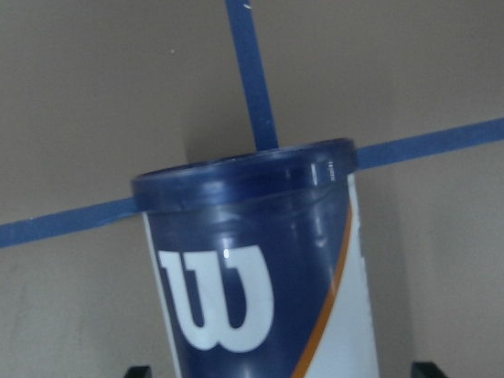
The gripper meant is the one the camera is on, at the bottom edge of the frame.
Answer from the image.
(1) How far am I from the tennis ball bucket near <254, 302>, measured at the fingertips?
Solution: Looks like 43 mm.
